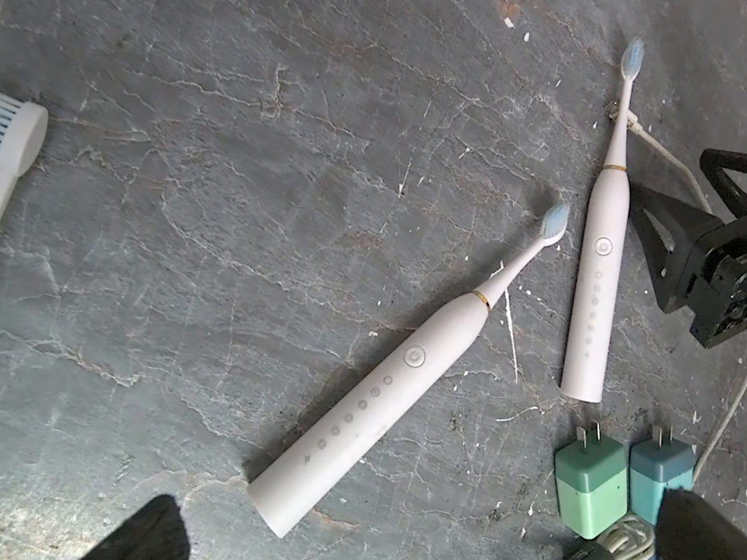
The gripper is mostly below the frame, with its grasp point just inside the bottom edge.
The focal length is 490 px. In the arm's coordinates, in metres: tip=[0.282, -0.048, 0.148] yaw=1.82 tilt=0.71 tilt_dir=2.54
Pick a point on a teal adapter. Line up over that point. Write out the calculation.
Teal adapter: pixel (660, 458)
Where the gripper would land: (254, 371)
Error right in the image ≈ 0.266 m
Error up in the image ≈ -0.090 m
Image right, in the arm's axes = (cos(yaw), sin(yaw)) = (cos(1.82), sin(1.82)) = (-0.247, 0.969)
Image up, in the arm's axes = (-sin(yaw), cos(yaw)) = (-0.969, -0.247)
Move = error right * image right + error up * image up = 0.266 * (-0.247, 0.969) + (-0.090) * (-0.969, -0.247) = (0.022, 0.280) m
New position = tip + move = (0.282, -0.048) + (0.022, 0.280) = (0.304, 0.232) m
Distance to move = sqrt(0.022^2 + 0.280^2) = 0.281 m
Lined up before moving (within 0.02 m)? 0.281 >= 0.02, so no
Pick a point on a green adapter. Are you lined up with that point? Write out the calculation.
Green adapter: pixel (593, 464)
Where the gripper would land: (254, 371)
Error right in the image ≈ 0.193 m
Error up in the image ≈ -0.075 m
Image right, in the arm's axes = (cos(yaw), sin(yaw)) = (cos(1.82), sin(1.82)) = (-0.247, 0.969)
Image up, in the arm's axes = (-sin(yaw), cos(yaw)) = (-0.969, -0.247)
Move = error right * image right + error up * image up = 0.193 * (-0.247, 0.969) + (-0.075) * (-0.969, -0.247) = (0.025, 0.206) m
New position = tip + move = (0.282, -0.048) + (0.025, 0.206) = (0.307, 0.158) m
Distance to move = sqrt(0.025^2 + 0.206^2) = 0.208 m
Lined up (within 0.02 m)? 0.208 >= 0.02, so no
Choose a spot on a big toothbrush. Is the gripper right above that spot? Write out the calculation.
Big toothbrush: pixel (298, 479)
Where the gripper would land: (254, 371)
Error right in the image ≈ 0.013 m
Error up in the image ≈ -0.039 m
Image right, in the arm's axes = (cos(yaw), sin(yaw)) = (cos(1.82), sin(1.82)) = (-0.247, 0.969)
Image up, in the arm's axes = (-sin(yaw), cos(yaw)) = (-0.969, -0.247)
Move = error right * image right + error up * image up = 0.013 * (-0.247, 0.969) + (-0.039) * (-0.969, -0.247) = (0.035, 0.022) m
New position = tip + move = (0.282, -0.048) + (0.035, 0.022) = (0.317, -0.026) m
Distance to move = sqrt(0.035^2 + 0.022^2) = 0.041 m
Lined up (within 0.02 m)? 0.041 >= 0.02, so no
